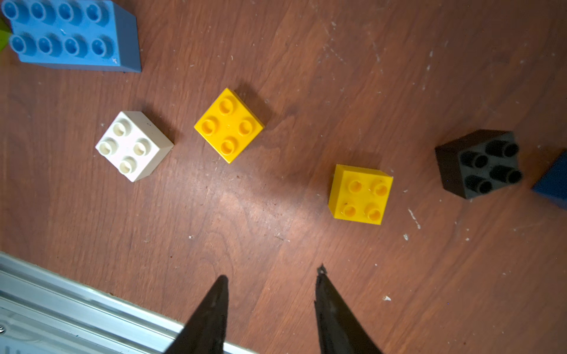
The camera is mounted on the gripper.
nearest fingertip candidate the blue brick near (81, 34) vs the yellow brick near (229, 126): The yellow brick
